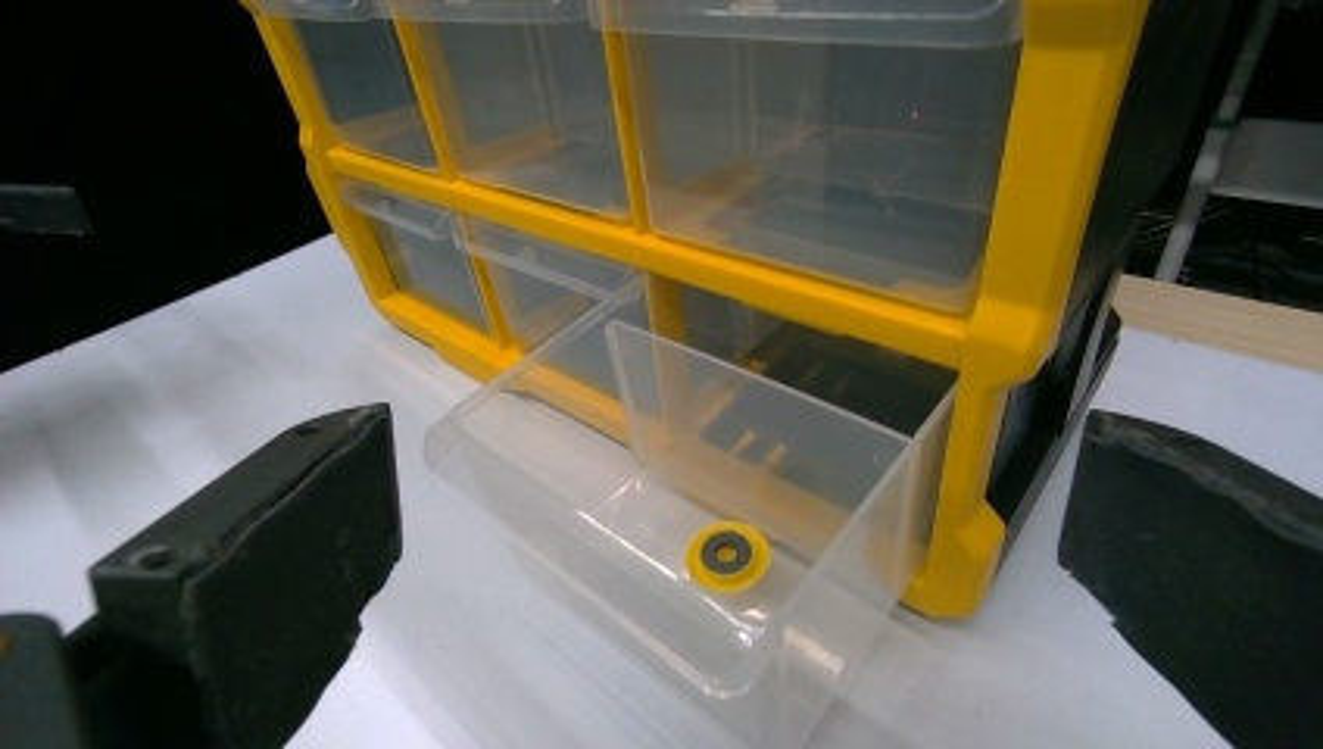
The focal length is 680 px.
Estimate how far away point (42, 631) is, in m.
0.050
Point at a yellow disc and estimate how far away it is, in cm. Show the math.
Pixel: (728, 560)
Endpoints: (688, 557), (769, 557)
Apparent span = 769 - 688 = 81 px
Actual span ≈ 2.8 cm
Distance = focal length * actual span / apparent span = 680 * 2.8 / 81 = 23.5 cm
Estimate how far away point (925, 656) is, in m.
0.230
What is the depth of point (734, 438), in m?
0.230
